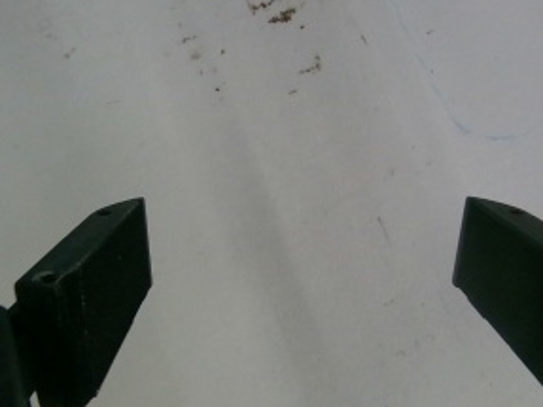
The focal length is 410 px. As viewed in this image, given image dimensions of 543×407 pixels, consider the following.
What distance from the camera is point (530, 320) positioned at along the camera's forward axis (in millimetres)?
79

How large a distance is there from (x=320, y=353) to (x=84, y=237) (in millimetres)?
173

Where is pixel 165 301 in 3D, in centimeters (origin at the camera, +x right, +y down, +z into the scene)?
(-5.6, 5.2, 21.7)

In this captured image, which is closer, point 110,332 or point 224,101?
point 110,332

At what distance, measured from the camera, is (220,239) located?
221 mm

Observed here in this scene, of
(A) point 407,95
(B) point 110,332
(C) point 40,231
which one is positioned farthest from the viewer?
(A) point 407,95

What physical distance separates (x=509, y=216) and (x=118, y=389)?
0.203 meters

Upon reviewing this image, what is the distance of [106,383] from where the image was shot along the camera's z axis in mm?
212

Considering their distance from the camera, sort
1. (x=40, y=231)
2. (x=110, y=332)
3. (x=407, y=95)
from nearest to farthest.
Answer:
(x=110, y=332), (x=40, y=231), (x=407, y=95)

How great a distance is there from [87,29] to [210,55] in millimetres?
69

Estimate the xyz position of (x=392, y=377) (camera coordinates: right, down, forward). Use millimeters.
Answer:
(65, 94, 224)

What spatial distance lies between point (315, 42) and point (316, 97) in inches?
1.25

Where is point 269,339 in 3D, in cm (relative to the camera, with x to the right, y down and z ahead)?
(-0.1, 7.3, 22.0)

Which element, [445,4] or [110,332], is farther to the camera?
[445,4]

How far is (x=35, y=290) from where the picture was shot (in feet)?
0.208

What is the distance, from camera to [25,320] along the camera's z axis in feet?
0.215

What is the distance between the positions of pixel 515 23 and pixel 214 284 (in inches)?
9.09

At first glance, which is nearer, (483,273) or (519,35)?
(483,273)

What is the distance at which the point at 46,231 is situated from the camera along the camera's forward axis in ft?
0.703

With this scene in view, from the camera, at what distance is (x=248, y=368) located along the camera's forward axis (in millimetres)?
218

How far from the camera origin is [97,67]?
0.726 ft

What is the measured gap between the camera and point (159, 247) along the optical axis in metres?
0.218

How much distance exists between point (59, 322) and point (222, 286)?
0.157 meters
